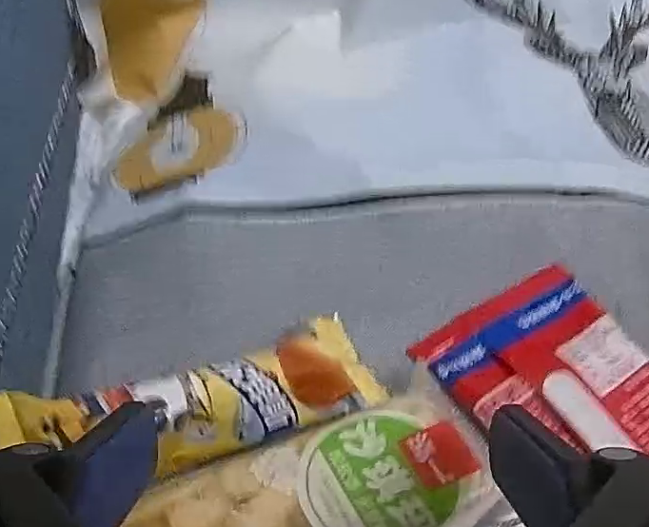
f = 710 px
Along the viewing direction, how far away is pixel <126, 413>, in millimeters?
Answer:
126 mm
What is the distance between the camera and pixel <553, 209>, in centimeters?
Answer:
26.6 cm
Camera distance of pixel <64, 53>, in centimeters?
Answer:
27.4 cm
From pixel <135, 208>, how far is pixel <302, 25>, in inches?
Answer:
6.0 in
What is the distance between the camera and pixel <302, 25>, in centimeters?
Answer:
36.6 cm
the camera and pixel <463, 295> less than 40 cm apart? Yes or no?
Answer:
yes
